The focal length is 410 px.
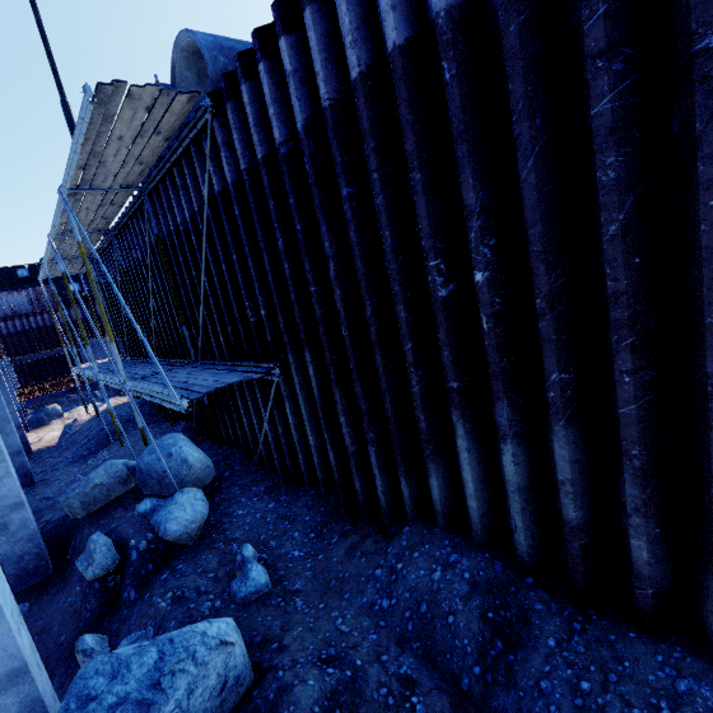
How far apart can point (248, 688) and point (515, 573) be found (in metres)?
2.83

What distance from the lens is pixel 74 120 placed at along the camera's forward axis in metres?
15.6

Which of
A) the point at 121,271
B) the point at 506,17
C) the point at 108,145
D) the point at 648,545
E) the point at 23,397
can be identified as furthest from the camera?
the point at 23,397

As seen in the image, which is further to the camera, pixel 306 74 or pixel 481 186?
pixel 306 74

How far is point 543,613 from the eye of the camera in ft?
12.0

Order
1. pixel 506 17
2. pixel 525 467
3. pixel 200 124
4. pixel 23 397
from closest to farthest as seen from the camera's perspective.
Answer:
pixel 506 17 < pixel 525 467 < pixel 200 124 < pixel 23 397

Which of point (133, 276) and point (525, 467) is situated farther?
point (133, 276)

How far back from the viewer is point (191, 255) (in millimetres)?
8185

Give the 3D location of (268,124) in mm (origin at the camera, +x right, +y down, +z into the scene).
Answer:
(-1150, -3007, 5299)

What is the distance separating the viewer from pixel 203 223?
7354 millimetres

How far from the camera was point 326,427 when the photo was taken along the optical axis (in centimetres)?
609

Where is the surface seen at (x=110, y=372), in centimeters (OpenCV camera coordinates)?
(-716, 47, 1172)

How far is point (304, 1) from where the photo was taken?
13.4ft

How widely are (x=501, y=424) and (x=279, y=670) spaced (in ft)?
10.4

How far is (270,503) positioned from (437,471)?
393cm

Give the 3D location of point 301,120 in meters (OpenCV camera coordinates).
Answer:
(-0.63, -2.66, 4.62)

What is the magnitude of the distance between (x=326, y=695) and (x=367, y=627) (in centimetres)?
78

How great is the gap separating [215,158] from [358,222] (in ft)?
11.2

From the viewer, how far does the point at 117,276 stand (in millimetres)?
13043

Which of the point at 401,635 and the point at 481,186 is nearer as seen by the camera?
the point at 481,186

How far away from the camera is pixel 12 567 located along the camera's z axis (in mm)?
7187

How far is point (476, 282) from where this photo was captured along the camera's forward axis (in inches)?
139

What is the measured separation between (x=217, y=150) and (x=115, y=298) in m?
10.7
